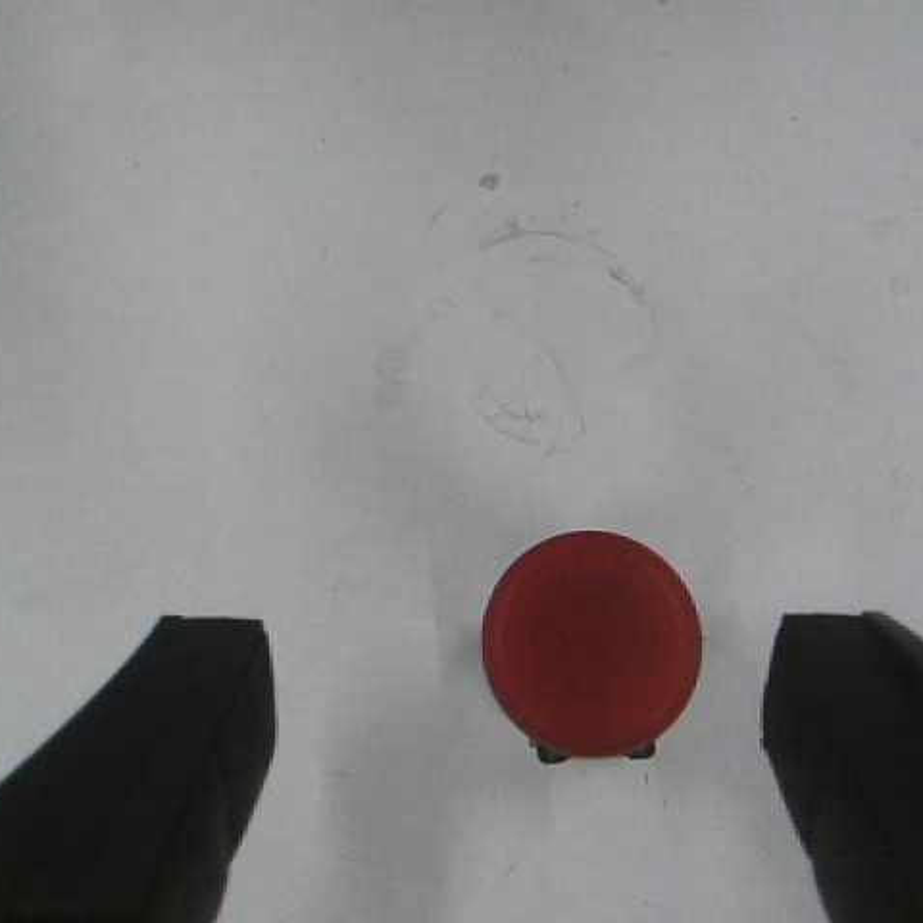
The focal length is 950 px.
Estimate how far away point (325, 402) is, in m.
0.26
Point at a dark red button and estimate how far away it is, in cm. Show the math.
Pixel: (591, 629)
Edges: (592, 531), (592, 754)
Span in the image = 754 - 531 = 223 px
Actual span: about 4.0 cm
Distance = focal length * actual span / span in the image = 950 * 4.0 / 223 = 17.0 cm
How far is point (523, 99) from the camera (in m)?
0.29
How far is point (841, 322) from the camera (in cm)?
27.1
